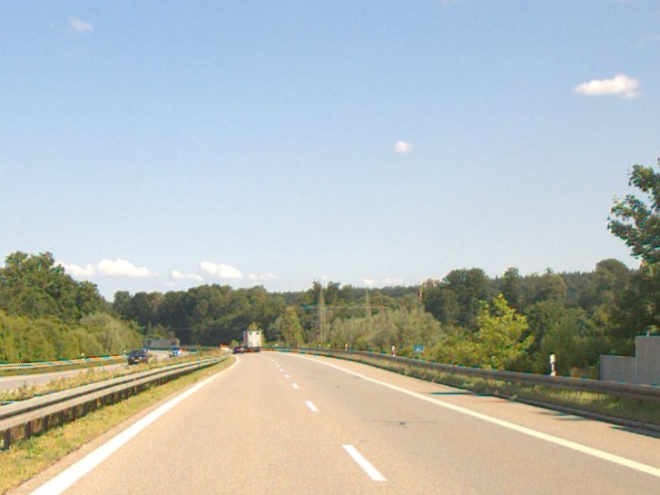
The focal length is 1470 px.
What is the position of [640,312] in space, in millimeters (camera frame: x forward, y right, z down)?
(41709, 8757, 1772)

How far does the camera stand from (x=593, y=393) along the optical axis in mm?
36842

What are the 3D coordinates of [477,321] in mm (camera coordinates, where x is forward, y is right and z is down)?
(80114, 8066, 3891)

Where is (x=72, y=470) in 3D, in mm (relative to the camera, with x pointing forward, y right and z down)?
(17544, -3123, 2570)

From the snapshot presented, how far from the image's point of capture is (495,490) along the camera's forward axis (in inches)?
619

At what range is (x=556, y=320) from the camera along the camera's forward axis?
55.6 meters

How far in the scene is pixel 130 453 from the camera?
66.6 ft

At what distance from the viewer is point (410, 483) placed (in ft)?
53.7

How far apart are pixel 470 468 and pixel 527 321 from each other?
48.8 m

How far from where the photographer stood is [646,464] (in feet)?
63.0

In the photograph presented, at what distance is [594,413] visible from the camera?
3234cm

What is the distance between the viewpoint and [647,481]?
17022mm

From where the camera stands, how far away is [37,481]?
16.1 metres

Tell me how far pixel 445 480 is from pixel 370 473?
1.02 meters
